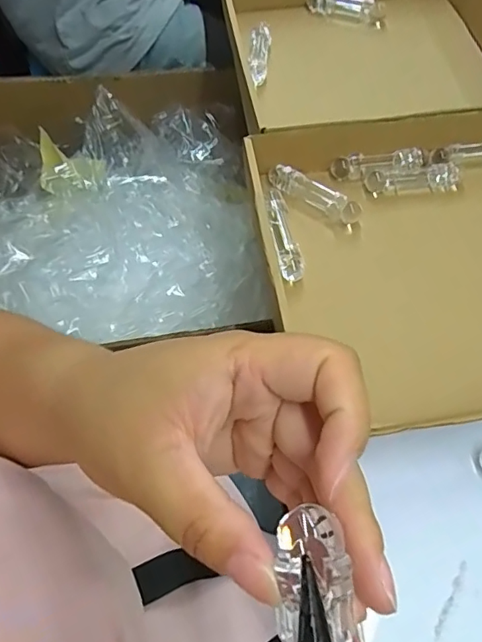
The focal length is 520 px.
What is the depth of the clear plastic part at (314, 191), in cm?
48.4
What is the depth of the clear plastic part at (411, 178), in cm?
50.3
